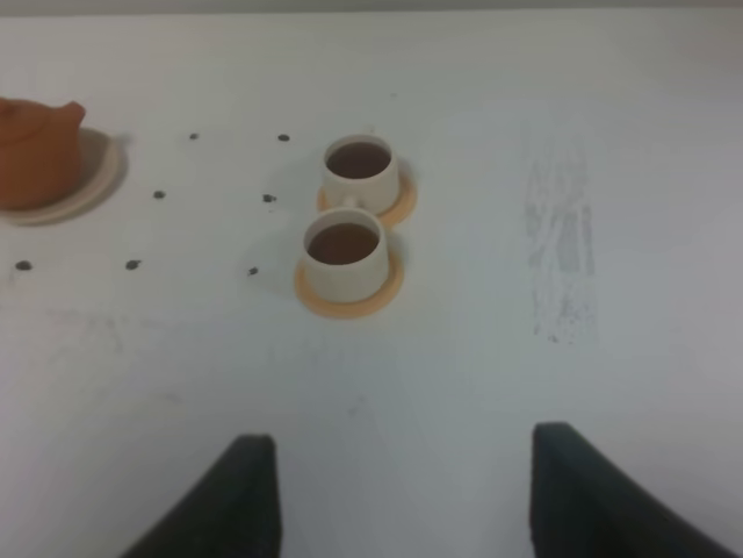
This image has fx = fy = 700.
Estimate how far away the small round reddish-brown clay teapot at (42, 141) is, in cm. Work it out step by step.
Real size ~ 7.3 cm
Edges: (42, 105), (42, 206)
Size in pixels = 206 - 105 = 101 px
Distance from the camera = focal length * real size / size in pixels = 700 * 7.3 / 101 = 50.6 cm
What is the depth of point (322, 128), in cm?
58.5
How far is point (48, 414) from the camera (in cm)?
42.6
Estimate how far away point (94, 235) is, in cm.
52.6
